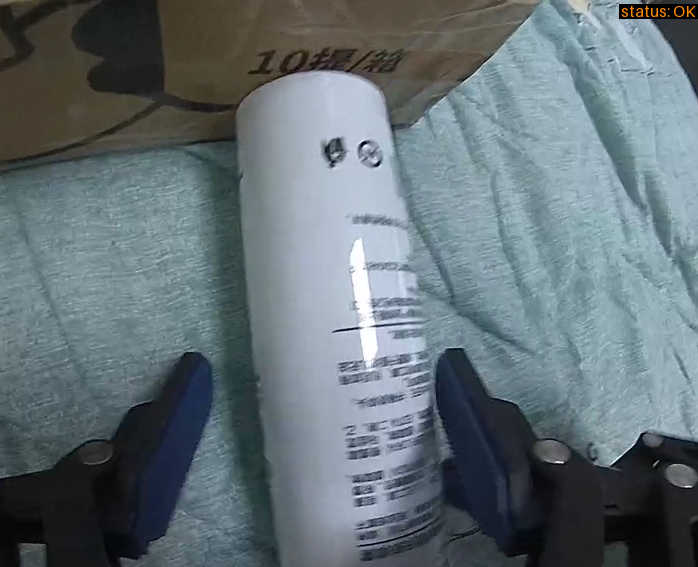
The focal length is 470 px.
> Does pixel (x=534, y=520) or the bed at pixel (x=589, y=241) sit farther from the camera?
the bed at pixel (x=589, y=241)
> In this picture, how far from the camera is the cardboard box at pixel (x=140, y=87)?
approximately 0.097 m
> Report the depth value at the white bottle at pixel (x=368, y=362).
approximately 0.104 m
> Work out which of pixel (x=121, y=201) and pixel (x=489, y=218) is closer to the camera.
pixel (x=121, y=201)
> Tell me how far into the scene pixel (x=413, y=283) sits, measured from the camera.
approximately 0.117 m
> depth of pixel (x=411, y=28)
approximately 0.108 m
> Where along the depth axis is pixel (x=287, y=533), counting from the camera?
approximately 0.104 m
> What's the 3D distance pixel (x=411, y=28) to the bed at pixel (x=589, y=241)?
approximately 0.149 m
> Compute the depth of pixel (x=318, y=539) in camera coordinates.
approximately 0.099 m
